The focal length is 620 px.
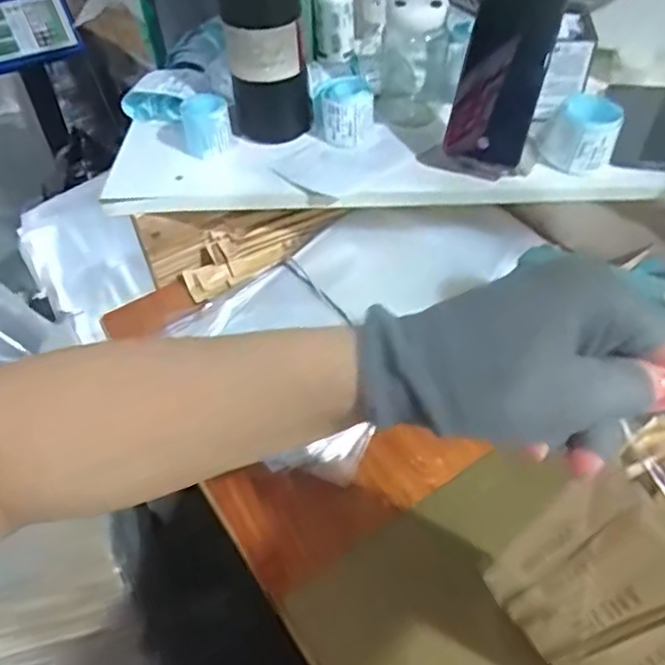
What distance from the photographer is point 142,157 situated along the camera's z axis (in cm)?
70.2

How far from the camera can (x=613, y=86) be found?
2.385 ft

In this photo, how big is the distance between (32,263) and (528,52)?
91.5cm

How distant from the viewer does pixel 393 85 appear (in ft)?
2.338

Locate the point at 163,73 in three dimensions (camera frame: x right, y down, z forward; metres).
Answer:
(-0.194, -0.296, 0.713)

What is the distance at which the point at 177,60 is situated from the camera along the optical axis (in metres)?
0.754

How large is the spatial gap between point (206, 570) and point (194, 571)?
0.067ft

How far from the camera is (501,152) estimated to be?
2.025 feet

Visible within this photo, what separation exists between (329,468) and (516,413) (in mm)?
342

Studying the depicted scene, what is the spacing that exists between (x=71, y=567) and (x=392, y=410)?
1.656ft

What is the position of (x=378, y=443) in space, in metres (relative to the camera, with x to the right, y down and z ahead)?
(0.042, 0.101, 0.568)

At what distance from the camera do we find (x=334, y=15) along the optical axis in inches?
29.84

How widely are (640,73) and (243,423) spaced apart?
0.684 m

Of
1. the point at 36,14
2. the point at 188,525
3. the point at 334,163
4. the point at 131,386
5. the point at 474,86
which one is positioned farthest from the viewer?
the point at 36,14

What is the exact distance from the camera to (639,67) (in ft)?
2.348

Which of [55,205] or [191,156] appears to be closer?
[191,156]

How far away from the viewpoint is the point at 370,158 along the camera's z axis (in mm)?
673

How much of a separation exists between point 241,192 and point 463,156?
0.232 meters

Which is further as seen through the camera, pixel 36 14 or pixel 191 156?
pixel 36 14

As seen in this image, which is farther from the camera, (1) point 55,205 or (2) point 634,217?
(1) point 55,205

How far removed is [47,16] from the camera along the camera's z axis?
140.2cm

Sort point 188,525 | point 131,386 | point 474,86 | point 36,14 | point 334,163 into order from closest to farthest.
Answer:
point 131,386, point 474,86, point 334,163, point 188,525, point 36,14

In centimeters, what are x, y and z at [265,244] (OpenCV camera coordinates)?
(-7.7, -10.1, 71.2)
